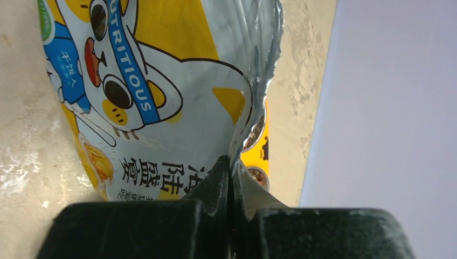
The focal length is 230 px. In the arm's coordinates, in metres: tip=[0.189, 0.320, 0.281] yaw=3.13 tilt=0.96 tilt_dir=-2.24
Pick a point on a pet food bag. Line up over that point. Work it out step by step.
Pet food bag: at (160, 64)
Where the gripper would land: (112, 135)
Gap right in the picture ≈ -0.034 m, after correcting for the viewing angle (in raw pixels, the point is right of the landing spot)
Gap up in the picture ≈ 0.067 m
Picture right, in the arm's axes = (cos(yaw), sin(yaw)) = (cos(3.13), sin(3.13)) = (-1.000, 0.012)
Picture up, in the arm's axes = (-sin(yaw), cos(yaw)) = (-0.012, -1.000)
Move = gap right * picture right + gap up * picture up = -0.034 * (-1.000, 0.012) + 0.067 * (-0.012, -1.000) = (0.033, -0.067) m
Target = tip + move = (0.189, 0.320) + (0.033, -0.067) = (0.222, 0.253) m
Distance to move = sqrt(0.033^2 + (-0.067)^2) = 0.075 m
Lined up to begin with (within 0.02 m)? 0.075 >= 0.02, so no
